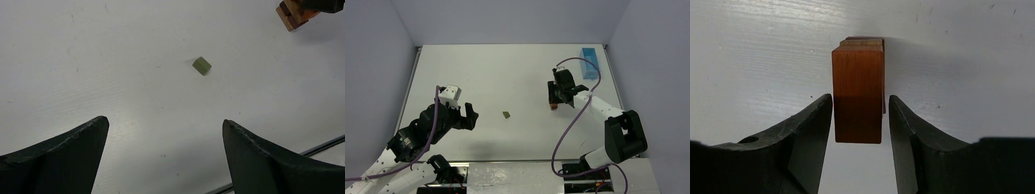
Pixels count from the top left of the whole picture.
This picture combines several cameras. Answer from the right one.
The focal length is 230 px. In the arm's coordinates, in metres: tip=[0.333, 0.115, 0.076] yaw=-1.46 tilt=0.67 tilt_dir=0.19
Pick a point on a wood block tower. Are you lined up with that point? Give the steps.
Wood block tower: at (858, 91)
Spot straight below the gripper: (859, 100)
Offset right in the image ≈ 0.001 m
Offset up in the image ≈ 0.010 m
Image right, in the arm's axes = (cos(yaw), sin(yaw)) = (cos(-1.46), sin(-1.46)) = (0.111, -0.994)
Image up, in the arm's axes = (-sin(yaw), cos(yaw)) = (0.994, 0.111)
Move = offset right * image right + offset up * image up = 0.001 * (0.111, -0.994) + 0.010 * (0.994, 0.111) = (0.010, 0.000) m
New position = tip + move = (0.333, 0.115) + (0.010, 0.000) = (0.343, 0.115) m
Length of the move = sqrt(0.010^2 + 0.000^2) = 0.010 m
Lined up (within 0.02 m)? 0.010 < 0.02, so yes
